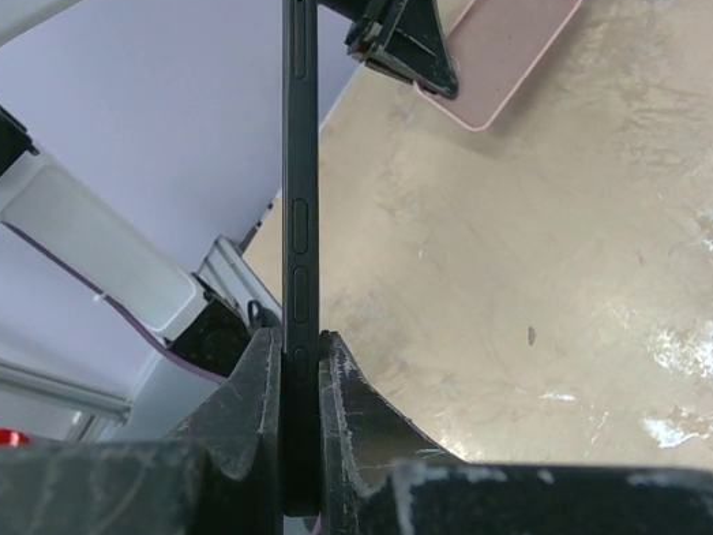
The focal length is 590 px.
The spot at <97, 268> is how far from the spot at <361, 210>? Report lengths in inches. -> Close to 11.5 inches.
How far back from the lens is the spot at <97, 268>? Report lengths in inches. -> I'd estimate 18.1 inches.
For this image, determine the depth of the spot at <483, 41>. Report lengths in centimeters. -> The spot at <483, 41> sits about 53.3 centimeters away.
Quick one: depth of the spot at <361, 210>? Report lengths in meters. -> That's 0.649 meters.
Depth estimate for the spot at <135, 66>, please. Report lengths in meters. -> 0.692 meters from the camera.
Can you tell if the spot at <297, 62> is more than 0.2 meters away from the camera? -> No.
